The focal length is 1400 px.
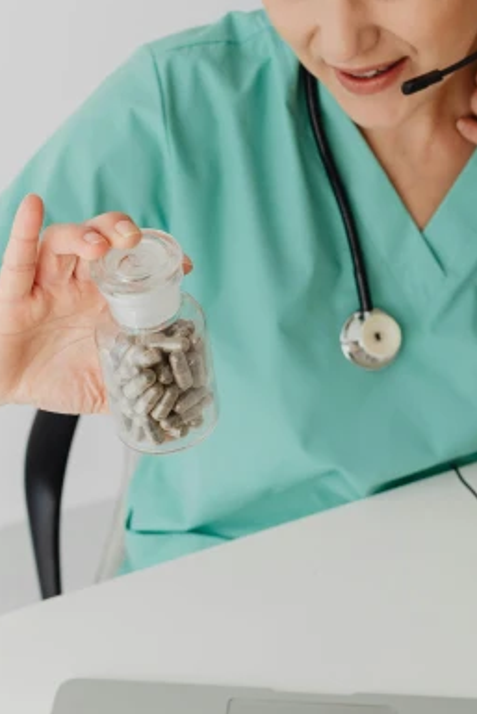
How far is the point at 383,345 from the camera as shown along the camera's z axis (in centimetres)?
117

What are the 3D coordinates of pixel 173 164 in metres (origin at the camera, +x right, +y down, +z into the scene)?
(-0.05, -0.16, 1.16)

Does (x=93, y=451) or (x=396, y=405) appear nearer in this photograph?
(x=396, y=405)

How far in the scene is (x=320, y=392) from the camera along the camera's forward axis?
1172 mm

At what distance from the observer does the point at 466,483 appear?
117 centimetres

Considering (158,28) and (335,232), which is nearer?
(335,232)

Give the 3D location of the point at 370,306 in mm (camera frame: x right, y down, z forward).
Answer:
(111, -42, 1174)

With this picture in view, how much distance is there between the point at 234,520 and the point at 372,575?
19cm

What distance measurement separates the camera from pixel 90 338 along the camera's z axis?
1067 mm

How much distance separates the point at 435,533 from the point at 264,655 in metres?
0.19

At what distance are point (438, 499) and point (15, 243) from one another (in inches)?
16.7

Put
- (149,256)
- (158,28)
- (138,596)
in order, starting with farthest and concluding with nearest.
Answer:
(158,28) → (138,596) → (149,256)

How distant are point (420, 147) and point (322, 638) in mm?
435

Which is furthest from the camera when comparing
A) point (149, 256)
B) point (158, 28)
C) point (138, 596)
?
point (158, 28)

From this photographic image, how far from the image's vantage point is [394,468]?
1.20m

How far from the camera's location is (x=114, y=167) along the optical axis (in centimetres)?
118

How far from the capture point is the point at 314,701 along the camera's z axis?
98 cm

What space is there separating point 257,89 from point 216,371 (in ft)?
0.80

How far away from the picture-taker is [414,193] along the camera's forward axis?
47.6 inches

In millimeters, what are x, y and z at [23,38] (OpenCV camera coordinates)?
(-274, -407, 1776)

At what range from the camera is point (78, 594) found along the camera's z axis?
3.52ft

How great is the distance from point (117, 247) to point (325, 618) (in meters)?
0.33
